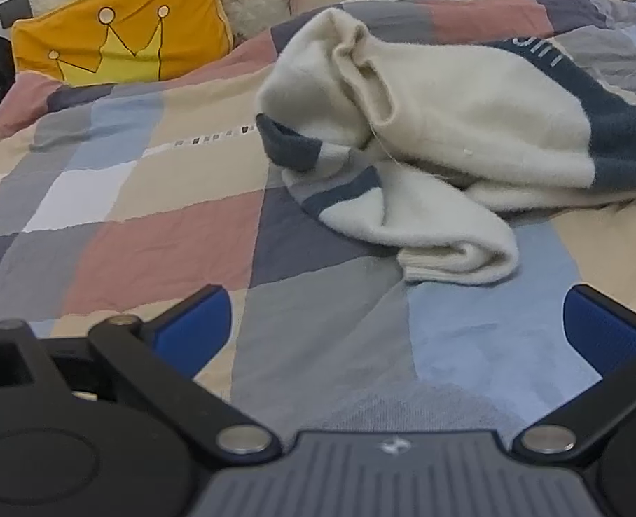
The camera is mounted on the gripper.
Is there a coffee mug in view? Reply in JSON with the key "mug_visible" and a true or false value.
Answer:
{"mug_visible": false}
distance from camera to the spot at pixel x=386, y=168 in centimeters? Use a full sentence.
Answer:
The range from the camera to the spot at pixel x=386, y=168 is 55.8 cm.
Who's closer to the camera, the cream sweater @ x=461, y=146 or the spot at pixel x=26, y=173? Use a full sentence.
Answer:
Between the cream sweater @ x=461, y=146 and the spot at pixel x=26, y=173, the lens is nearest to the cream sweater @ x=461, y=146.
Looking at this photo, what's the depth of the spot at pixel x=558, y=130 in centimeters? Use a full sentence.
Answer:
The spot at pixel x=558, y=130 is at a depth of 49.2 cm.
Which one's further back, the spot at pixel x=393, y=370 or the spot at pixel x=499, y=120? Use a full sentence.
Answer:
Of the spot at pixel x=393, y=370 and the spot at pixel x=499, y=120, the camera is farther from the spot at pixel x=499, y=120.
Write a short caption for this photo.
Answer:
A gripper with blue pads reaches toward a rumpled knit garment on a patchwork-colored bed.
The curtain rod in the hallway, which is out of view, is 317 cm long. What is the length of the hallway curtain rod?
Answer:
The hallway curtain rod is 317 cm long.
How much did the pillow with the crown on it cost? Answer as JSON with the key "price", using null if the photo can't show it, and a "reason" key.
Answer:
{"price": null, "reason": "The photo doesn't show what the pillow cost."}
